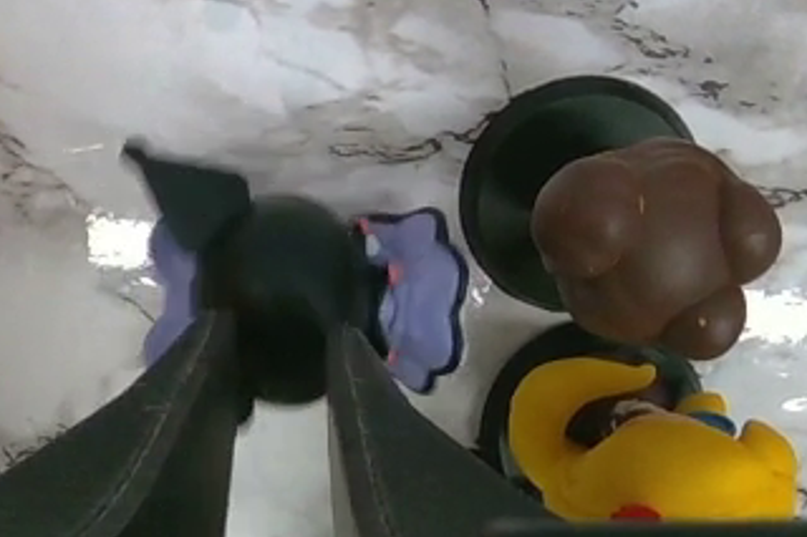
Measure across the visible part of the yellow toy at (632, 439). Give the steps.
Physical size ≈ 4.8 cm
Edges: (508, 439), (785, 439)
Apparent size = 785 - 508 = 277 px
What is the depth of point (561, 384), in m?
0.182
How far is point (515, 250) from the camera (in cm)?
19.1
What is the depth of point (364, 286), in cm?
16.5
